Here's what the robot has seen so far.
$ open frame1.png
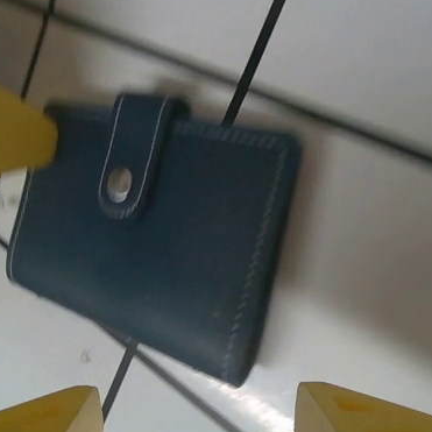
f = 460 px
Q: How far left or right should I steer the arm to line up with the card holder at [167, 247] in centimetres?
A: 0.9 centimetres to the left
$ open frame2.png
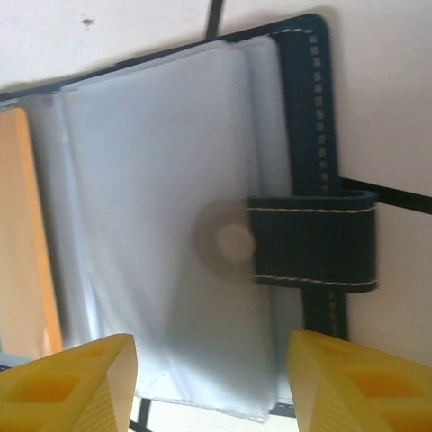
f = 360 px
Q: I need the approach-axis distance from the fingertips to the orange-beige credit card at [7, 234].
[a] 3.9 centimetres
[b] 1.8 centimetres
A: a
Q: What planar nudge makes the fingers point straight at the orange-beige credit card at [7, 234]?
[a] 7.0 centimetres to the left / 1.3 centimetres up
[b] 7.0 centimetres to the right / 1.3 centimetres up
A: a
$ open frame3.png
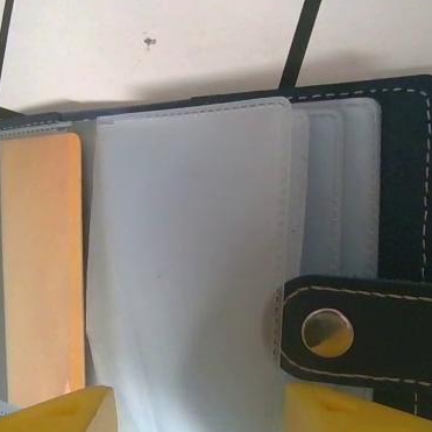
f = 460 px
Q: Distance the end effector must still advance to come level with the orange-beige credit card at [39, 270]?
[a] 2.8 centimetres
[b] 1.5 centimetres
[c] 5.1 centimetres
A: c
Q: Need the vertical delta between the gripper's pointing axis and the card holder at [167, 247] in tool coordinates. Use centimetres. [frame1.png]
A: 0.4 centimetres up
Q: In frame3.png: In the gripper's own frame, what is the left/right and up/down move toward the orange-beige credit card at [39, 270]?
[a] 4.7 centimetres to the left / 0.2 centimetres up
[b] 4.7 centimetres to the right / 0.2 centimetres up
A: a
